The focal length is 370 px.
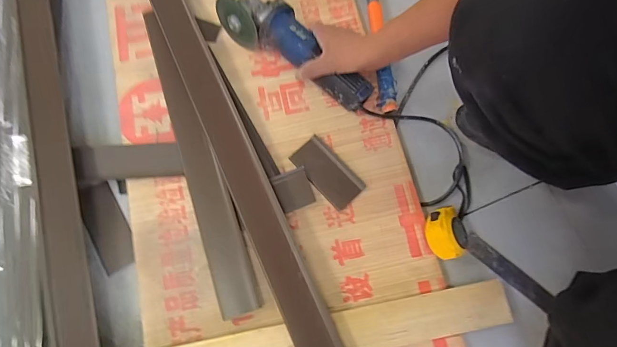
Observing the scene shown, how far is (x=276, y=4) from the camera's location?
1.968ft

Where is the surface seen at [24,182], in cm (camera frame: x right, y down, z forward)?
(-42.6, 1.3, 53.6)

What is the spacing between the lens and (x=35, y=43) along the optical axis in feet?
2.15

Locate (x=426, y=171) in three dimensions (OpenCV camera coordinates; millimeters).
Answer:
(188, -4, 617)

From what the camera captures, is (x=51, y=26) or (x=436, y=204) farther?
(x=51, y=26)

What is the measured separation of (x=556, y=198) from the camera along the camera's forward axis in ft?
1.99

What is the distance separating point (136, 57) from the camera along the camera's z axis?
0.64 meters

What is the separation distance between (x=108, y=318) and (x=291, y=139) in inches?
15.29

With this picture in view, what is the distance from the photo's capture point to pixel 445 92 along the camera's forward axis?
663 millimetres

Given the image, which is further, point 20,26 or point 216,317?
point 20,26

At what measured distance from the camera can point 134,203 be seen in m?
0.58

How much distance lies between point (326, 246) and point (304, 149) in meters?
0.16

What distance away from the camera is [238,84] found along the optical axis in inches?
24.95

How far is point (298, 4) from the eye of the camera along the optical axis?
0.67 meters

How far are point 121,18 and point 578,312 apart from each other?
75.8 centimetres

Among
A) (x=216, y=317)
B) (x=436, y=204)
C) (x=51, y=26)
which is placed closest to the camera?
(x=216, y=317)

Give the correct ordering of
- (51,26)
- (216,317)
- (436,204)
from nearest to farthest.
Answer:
(216,317)
(436,204)
(51,26)

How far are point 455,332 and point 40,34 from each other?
86.6 centimetres

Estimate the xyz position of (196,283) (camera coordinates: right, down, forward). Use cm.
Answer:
(-16.7, 16.2, 55.6)

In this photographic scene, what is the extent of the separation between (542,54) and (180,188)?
0.49m

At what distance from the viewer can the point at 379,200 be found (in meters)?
0.59

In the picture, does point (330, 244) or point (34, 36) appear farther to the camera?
point (34, 36)

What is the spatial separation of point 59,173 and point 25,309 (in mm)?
200
